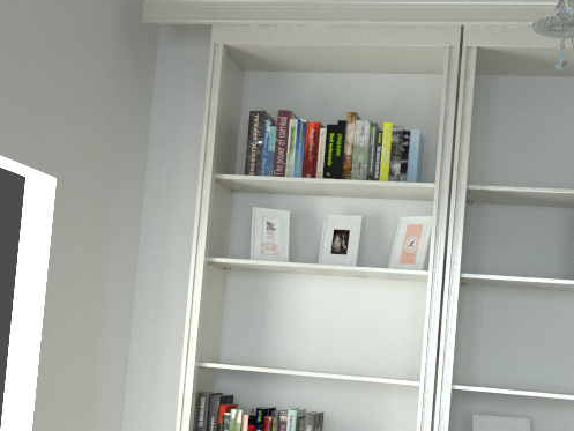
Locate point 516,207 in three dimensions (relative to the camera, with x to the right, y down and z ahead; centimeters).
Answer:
(91, -3, 405)

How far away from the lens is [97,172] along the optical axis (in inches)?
156

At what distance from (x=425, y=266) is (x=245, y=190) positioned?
81cm

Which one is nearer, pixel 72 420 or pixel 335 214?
pixel 72 420

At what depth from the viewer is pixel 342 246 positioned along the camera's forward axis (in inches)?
161

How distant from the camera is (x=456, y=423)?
398 cm

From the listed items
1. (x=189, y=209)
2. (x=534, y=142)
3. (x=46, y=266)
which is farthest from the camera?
(x=189, y=209)

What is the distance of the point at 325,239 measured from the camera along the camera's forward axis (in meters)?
4.10

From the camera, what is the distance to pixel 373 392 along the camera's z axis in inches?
160

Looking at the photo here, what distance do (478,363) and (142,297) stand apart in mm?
1437

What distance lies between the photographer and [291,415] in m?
3.85

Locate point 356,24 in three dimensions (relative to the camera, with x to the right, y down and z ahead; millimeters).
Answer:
(261, -713, 3915)

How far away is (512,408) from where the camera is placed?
394 centimetres

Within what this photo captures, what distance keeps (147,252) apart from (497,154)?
1.51 m

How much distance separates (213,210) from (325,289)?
56 cm

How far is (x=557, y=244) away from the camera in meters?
3.99

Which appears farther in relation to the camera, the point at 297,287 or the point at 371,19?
the point at 297,287

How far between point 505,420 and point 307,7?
1730 millimetres

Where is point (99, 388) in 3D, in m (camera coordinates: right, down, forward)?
(-0.75, 0.69, 4.06)

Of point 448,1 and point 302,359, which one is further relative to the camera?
point 302,359

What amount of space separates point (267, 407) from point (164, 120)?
1.33 metres

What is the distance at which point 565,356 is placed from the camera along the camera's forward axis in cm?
392

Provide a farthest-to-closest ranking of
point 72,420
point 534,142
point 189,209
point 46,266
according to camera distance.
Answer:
point 189,209
point 534,142
point 72,420
point 46,266
